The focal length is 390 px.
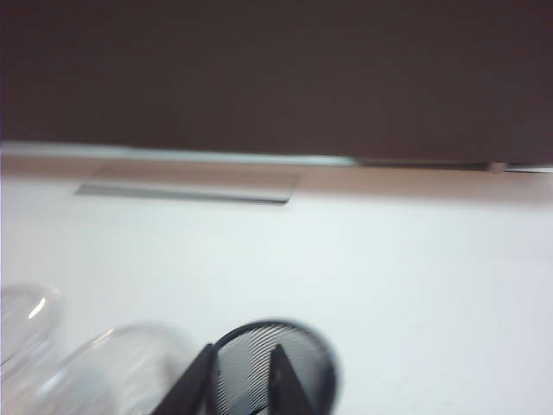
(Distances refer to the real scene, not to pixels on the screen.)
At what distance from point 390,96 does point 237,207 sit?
29.2 cm

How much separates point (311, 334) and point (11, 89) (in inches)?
31.07

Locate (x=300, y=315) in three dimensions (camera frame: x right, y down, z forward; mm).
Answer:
(20, 114, 411)

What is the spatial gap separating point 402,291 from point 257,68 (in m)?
0.408

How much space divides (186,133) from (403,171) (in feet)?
1.298

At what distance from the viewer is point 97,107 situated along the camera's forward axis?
73.7cm

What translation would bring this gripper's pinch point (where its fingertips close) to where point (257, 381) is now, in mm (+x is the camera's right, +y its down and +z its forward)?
(-7, 79, 165)

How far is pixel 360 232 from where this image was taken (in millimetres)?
528

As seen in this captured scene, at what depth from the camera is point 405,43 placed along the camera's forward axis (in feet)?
1.839

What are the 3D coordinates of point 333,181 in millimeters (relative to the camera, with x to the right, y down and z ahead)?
(87, -40, 652)

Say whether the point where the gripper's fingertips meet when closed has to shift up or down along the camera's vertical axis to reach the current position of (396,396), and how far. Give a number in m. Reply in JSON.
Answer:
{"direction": "down", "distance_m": 0.120}

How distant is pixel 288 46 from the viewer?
59.9 cm

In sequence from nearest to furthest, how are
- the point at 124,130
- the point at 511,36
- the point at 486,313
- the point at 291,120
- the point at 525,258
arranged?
the point at 486,313
the point at 525,258
the point at 511,36
the point at 291,120
the point at 124,130

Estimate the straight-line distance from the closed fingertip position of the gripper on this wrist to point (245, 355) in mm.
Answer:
181

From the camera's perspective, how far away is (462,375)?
1.112 ft

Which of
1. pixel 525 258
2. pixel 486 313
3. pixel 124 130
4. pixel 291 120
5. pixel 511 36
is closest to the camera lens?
pixel 486 313

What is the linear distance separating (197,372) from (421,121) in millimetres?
608

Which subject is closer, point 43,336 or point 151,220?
point 43,336

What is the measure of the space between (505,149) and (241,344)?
1.786 feet

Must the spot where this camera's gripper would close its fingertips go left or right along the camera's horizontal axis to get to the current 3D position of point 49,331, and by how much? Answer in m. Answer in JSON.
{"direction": "left", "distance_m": 0.236}

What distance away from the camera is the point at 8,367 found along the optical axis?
38.1 centimetres

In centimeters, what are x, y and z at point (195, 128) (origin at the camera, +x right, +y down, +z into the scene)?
(-15.6, -14.2, 71.7)

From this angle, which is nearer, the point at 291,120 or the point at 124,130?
the point at 291,120

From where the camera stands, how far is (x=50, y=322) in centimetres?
42.7

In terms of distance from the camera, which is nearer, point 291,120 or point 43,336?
point 43,336

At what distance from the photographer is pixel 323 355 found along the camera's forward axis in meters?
0.254

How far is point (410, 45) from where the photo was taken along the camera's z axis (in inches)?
22.07
